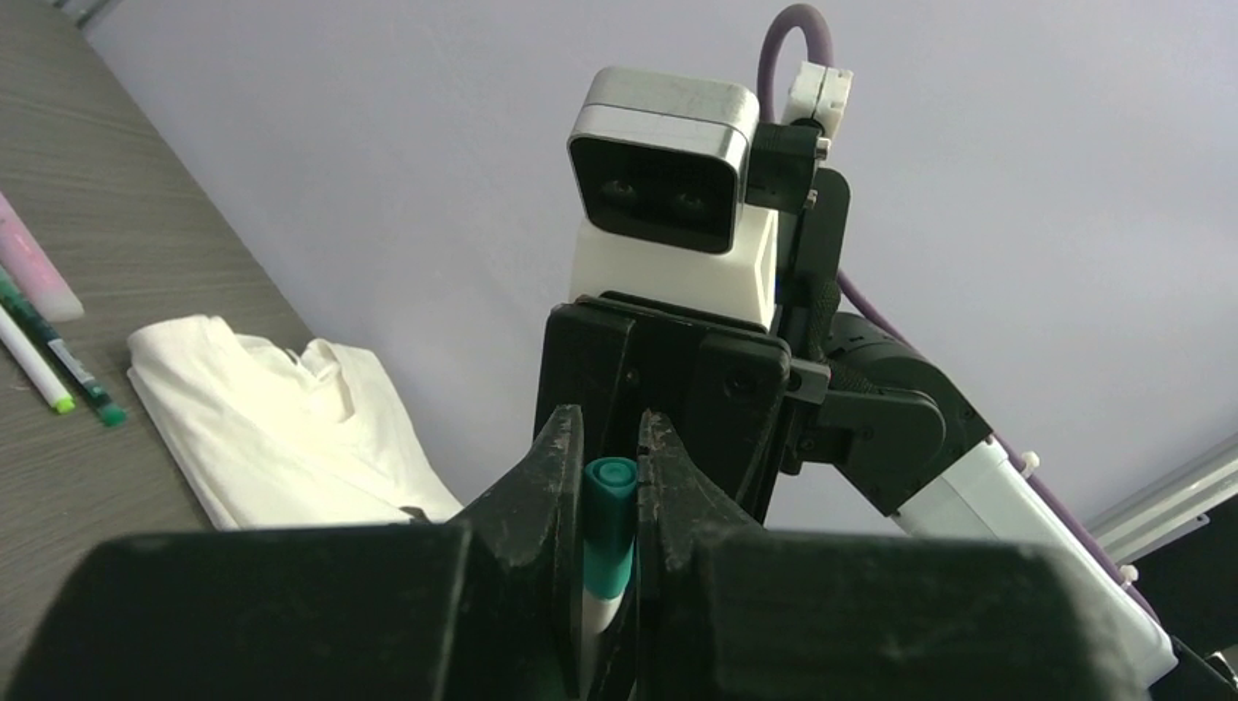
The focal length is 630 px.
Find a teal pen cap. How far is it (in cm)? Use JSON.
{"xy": [608, 485], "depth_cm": 12.2}
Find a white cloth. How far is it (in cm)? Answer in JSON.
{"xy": [285, 427], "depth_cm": 44.3}
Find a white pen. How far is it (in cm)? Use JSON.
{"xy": [40, 373], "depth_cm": 34.2}
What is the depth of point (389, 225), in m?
0.641
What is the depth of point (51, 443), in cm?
33.0
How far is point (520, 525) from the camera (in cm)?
8.2
